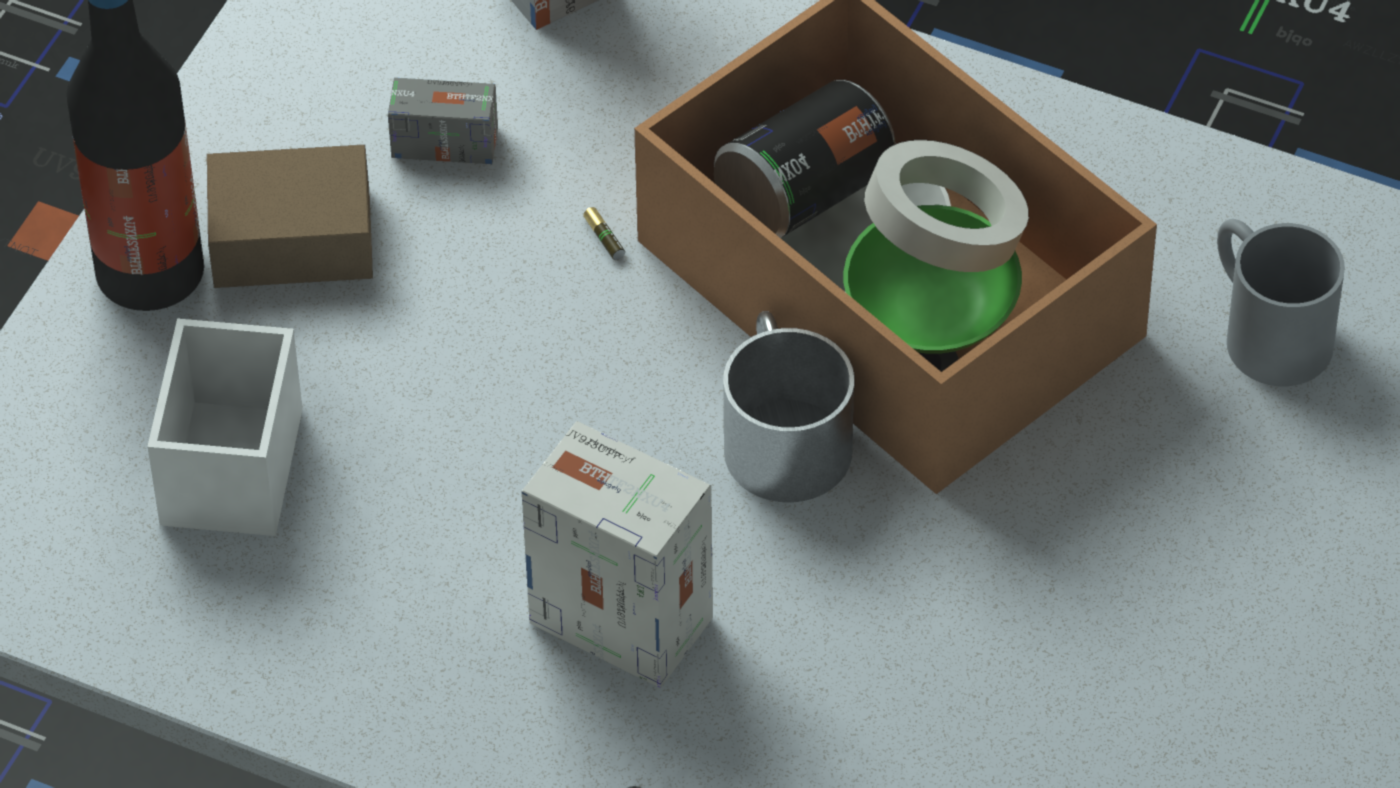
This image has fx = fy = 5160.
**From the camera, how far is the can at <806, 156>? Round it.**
350 centimeters

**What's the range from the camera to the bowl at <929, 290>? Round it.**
351 centimeters

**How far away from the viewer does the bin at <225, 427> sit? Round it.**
349 centimeters

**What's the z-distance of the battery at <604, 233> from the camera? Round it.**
359 centimeters

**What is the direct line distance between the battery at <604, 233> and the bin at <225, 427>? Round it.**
30 centimeters

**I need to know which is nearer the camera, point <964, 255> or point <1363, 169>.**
point <964, 255>

